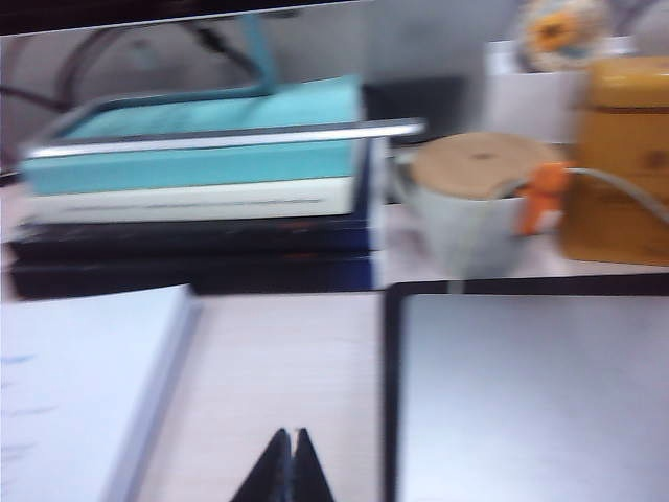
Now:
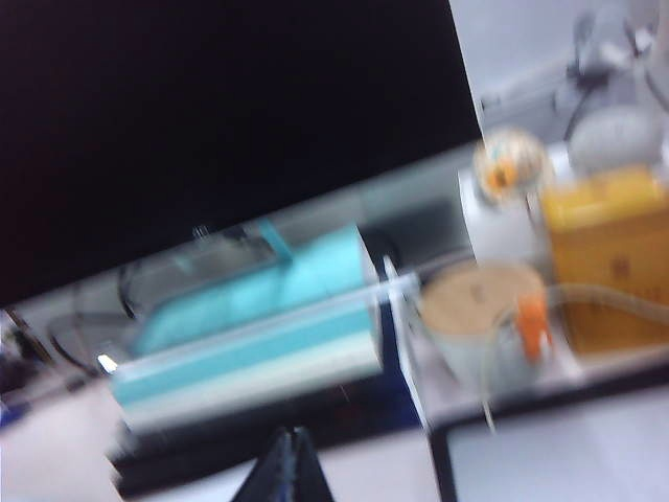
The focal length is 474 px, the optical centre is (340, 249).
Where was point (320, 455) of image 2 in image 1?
[249, 298]
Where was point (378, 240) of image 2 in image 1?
[376, 103]
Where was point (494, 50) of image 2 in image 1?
out of view
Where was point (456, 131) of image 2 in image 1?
out of view
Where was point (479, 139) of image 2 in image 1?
out of view
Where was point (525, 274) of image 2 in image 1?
[543, 151]
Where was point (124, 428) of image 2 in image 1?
[31, 219]
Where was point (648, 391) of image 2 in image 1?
[641, 306]
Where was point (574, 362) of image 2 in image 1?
[561, 265]
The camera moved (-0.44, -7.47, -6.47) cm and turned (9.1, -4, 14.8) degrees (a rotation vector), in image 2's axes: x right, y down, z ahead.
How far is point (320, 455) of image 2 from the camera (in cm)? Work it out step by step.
Same point in image 1: (249, 298)
Lens distortion: small
Without the rotation = (249, 298) rotated by (-9.1, 4, -14.8) degrees = (306, 392)
Shift in y = 392 − 455 = -63 px
Pixels from centre = 392 − 249 = 143 px
Depth = (focal length × move down − pixels from centre × move ahead) / shift = (474 × (-7.47) − 143 × (-6.47)) / (-63) = (-3540.78 − (-925.21)) / (-63) = -2615.57 / (-63) = 41.5 cm
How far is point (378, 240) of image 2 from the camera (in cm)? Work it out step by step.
Same point in image 1: (376, 103)
Lens distortion: small
Without the rotation = (376, 103) rotated by (-9.1, 4, -14.8) degrees = (379, 173)
Shift in y = 173 − 240 = -67 px
Pixels from centre = 173 − 249 = -76 px
Depth = (focal length × move down − pixels from centre × move ahead) / shift = (474 × (-7.47) − (-76) × (-6.47)) / (-67) = (-3540.78 − 491.72) / (-67) = -4032.5 / (-67) = 60.2 cm
